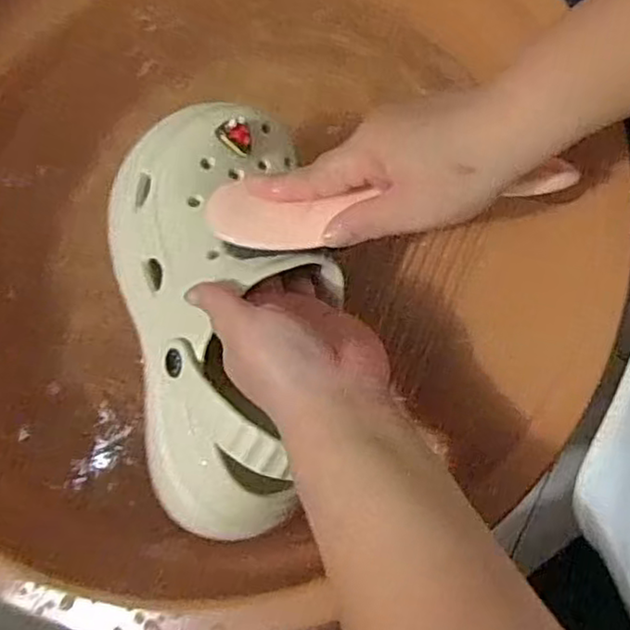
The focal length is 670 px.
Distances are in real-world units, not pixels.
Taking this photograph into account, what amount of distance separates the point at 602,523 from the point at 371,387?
13.2 cm

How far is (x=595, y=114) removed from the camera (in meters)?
0.29

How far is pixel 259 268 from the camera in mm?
383

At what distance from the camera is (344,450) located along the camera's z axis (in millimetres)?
296

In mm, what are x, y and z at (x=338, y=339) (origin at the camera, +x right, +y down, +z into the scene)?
(16, 13, 343)

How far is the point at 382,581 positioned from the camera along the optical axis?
0.852 ft

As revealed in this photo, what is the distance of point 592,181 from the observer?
0.38 meters

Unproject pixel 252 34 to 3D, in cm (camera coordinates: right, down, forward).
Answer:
(-4.2, -22.4, 55.9)

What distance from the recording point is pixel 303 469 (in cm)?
29.9

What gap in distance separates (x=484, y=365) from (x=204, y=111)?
0.24 m

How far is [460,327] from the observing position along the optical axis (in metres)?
0.41

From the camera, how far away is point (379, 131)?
0.33 metres

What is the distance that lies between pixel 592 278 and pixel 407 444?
6.32 inches

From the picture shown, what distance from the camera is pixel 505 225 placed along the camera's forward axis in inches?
16.18

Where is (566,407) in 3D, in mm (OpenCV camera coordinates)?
(142, 52, 353)

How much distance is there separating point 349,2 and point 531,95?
282mm
